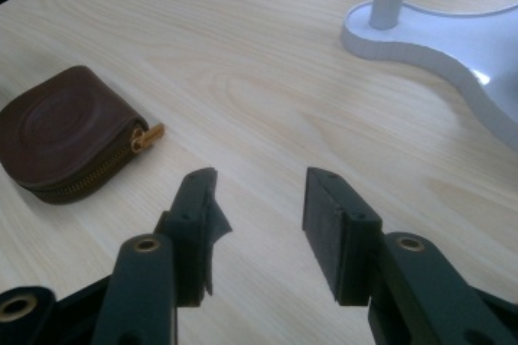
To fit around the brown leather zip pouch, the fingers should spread 8 cm.
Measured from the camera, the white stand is 20 cm away.
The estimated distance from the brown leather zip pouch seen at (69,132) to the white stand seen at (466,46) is 26 cm.
